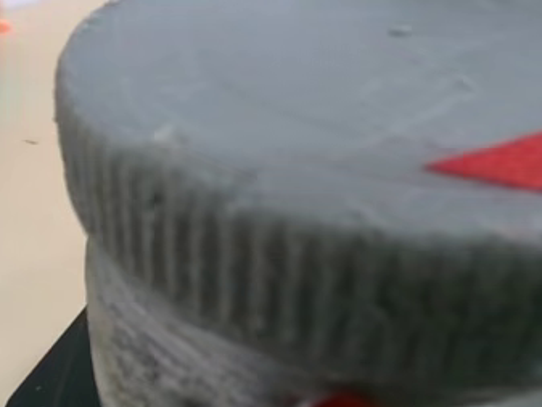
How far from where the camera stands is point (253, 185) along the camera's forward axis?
5.1 cm

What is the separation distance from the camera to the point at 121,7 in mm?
65

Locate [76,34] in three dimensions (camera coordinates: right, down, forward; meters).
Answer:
(-0.019, -0.017, 0.062)

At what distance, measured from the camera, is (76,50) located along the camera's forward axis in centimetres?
6.1

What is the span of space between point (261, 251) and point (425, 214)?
0.52 inches

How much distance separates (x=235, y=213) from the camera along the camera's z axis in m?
0.050

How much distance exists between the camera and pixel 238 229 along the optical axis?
51 mm

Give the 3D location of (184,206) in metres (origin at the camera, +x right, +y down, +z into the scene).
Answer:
(-0.007, 0.000, 0.052)

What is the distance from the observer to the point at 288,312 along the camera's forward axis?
0.053m

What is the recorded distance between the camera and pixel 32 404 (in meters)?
0.064

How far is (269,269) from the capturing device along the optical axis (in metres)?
0.052

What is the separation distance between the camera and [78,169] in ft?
0.188

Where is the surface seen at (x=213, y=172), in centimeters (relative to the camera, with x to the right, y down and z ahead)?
(-0.5, -0.2, 5.1)

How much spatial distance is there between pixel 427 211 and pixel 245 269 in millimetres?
15

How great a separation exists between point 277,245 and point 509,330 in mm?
20
